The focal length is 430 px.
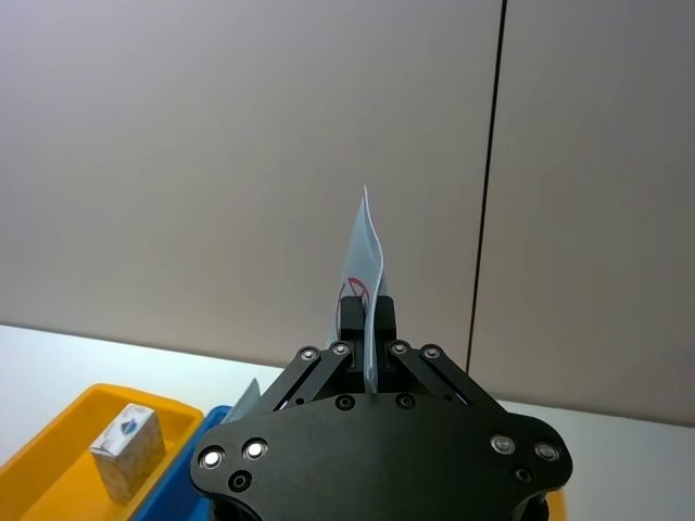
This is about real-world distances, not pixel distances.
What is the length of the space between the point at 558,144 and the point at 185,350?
0.629 meters

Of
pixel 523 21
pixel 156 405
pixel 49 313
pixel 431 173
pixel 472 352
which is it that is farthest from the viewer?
pixel 49 313

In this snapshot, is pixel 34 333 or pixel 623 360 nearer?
pixel 623 360

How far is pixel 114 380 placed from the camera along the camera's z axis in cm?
66.4

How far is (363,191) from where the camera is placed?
0.496m

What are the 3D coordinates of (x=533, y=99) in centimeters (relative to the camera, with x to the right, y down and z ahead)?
(17.7, -15.4, 40.8)

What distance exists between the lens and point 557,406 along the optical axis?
1.948ft

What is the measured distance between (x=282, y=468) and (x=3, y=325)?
942 millimetres

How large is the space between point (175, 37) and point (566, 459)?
516 millimetres

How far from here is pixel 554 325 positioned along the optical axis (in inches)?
20.78

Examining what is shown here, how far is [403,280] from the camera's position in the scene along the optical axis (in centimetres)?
54.6

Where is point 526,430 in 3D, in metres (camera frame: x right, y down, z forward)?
(0.047, 0.046, 0.113)

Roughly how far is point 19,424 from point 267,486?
2.280ft

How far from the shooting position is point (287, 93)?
45.9 cm

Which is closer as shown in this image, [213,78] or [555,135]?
[555,135]

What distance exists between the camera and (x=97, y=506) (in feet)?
1.582

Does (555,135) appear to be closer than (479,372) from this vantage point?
Yes

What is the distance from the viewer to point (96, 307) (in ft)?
2.346

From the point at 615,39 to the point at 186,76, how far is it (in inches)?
16.89

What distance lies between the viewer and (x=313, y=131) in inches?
18.64

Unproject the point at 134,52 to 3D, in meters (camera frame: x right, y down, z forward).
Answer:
(-0.243, -0.233, 0.475)

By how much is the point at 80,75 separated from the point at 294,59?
10.73 inches

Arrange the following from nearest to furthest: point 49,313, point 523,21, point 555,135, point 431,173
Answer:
1. point 523,21
2. point 555,135
3. point 431,173
4. point 49,313
